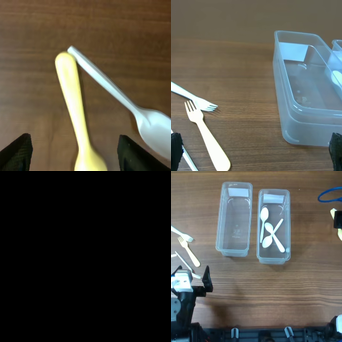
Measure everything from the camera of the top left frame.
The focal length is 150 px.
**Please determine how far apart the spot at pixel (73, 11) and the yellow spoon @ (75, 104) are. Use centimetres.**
About 11.1 centimetres, straight-line.

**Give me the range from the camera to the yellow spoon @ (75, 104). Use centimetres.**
It's roughly 16.7 centimetres from the lens.

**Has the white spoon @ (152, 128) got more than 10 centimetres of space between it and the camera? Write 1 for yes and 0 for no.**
1

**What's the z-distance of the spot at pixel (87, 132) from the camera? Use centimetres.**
Estimated at 16.7 centimetres.

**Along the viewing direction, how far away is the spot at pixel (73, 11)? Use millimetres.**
Around 184 millimetres.

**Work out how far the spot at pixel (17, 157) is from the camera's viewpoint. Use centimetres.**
About 7.1 centimetres.

